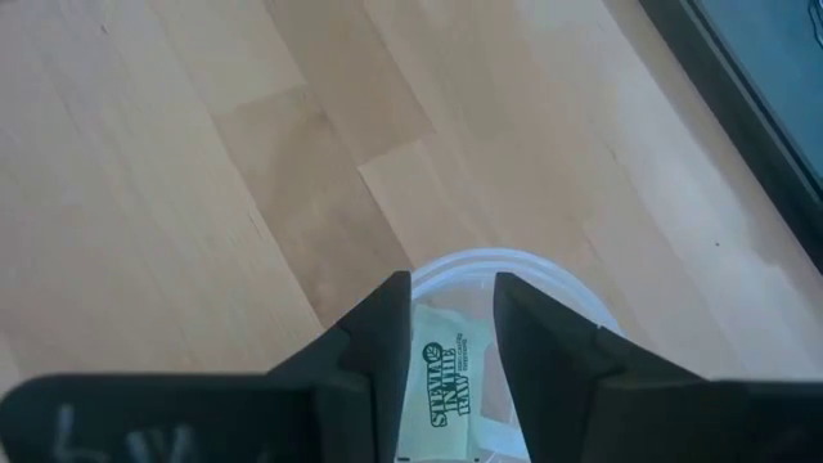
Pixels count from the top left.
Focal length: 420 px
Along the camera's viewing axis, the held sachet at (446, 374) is 0.177 meters out.
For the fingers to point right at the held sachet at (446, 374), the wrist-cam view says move down.
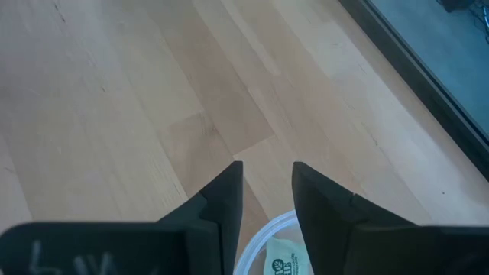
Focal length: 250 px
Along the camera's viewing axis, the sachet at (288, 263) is 0.183 meters out.
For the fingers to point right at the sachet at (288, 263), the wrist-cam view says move down.
